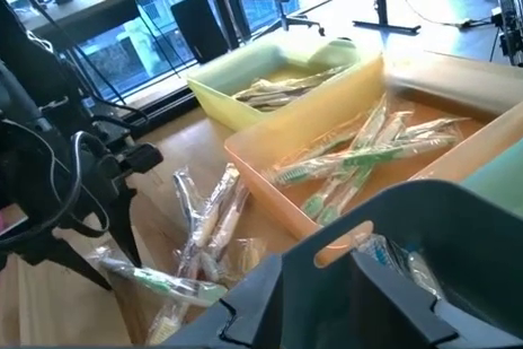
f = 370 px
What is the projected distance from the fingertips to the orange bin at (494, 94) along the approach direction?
29 cm.
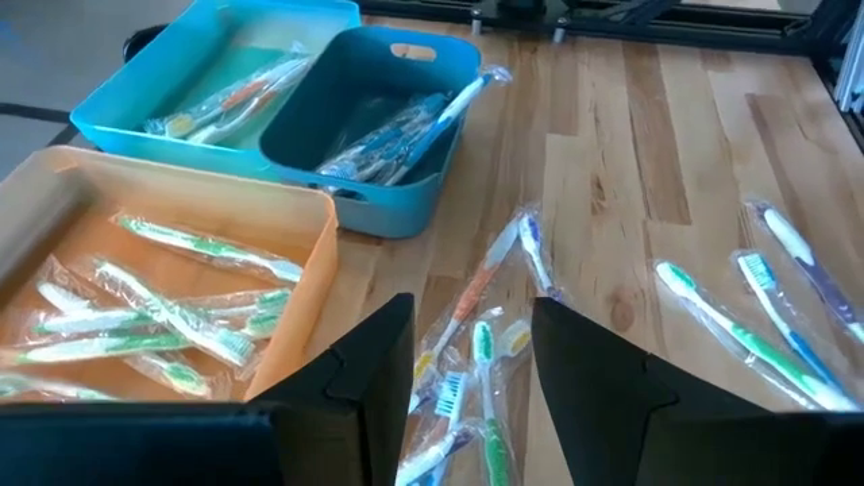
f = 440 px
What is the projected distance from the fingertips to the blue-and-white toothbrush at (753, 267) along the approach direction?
22 cm.
